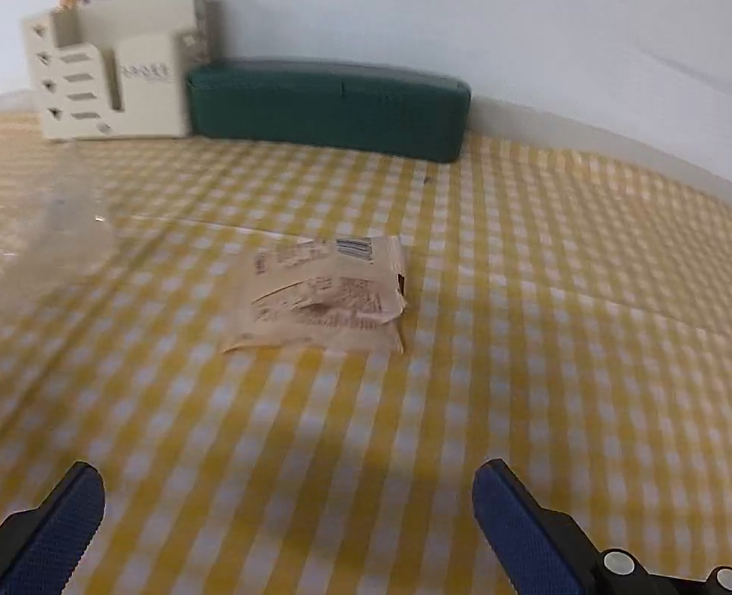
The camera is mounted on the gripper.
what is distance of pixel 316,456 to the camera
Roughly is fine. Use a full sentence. Measured from the camera, pixel 316,456 is 18 centimeters away.
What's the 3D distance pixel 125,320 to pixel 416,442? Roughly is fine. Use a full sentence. Measured point to point, pixel 125,320 and pixel 416,442 are 17 centimeters apart.
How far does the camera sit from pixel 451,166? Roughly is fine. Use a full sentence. From where the picture was taken, pixel 451,166 is about 43 centimeters away.
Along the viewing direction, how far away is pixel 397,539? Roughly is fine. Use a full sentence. The distance from the camera to pixel 397,539 is 16 centimeters.
